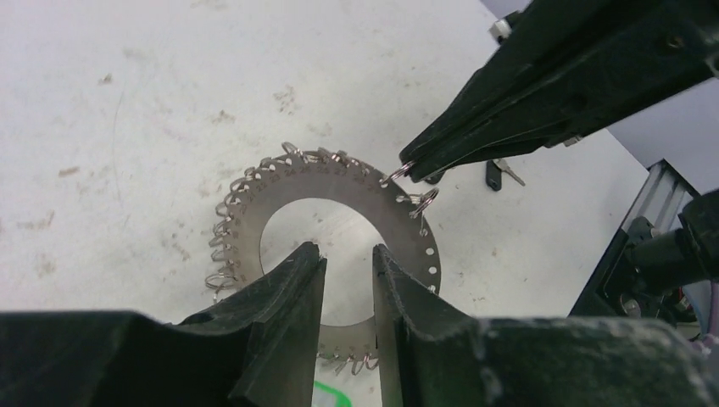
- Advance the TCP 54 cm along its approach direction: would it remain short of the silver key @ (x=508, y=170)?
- No
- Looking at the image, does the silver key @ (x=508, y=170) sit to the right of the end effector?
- Yes
